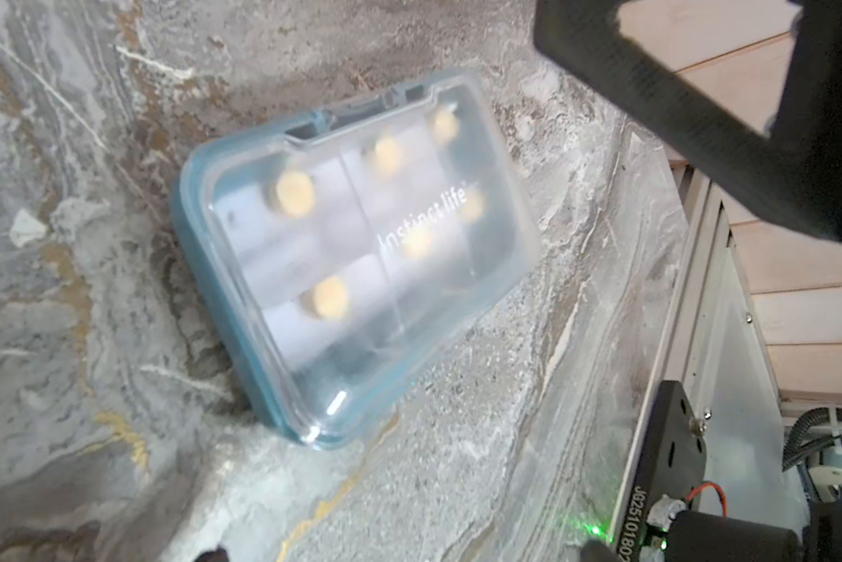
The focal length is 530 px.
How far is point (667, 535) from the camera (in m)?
0.267
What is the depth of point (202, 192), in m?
0.114
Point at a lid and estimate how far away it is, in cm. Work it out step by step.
Pixel: (355, 221)
Endpoints: (308, 112), (417, 370)
Size in the image = sqrt((417 - 308)^2 + (370 - 112)^2) = 280 px
Real size ≈ 7.7 cm
Depth = focal length * real size / size in the image = 530 * 7.7 / 280 = 14.6 cm
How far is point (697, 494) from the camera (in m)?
0.333
